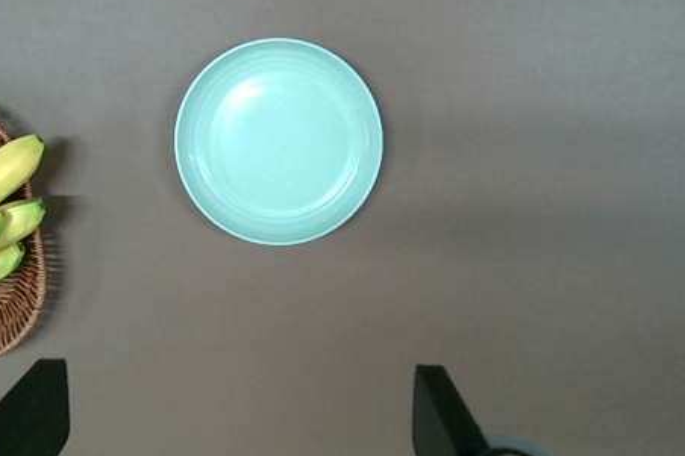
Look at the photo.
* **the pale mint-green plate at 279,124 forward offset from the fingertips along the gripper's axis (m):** 0.422
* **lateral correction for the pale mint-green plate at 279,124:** right
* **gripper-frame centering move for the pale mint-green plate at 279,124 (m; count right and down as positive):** 0.010, -0.076
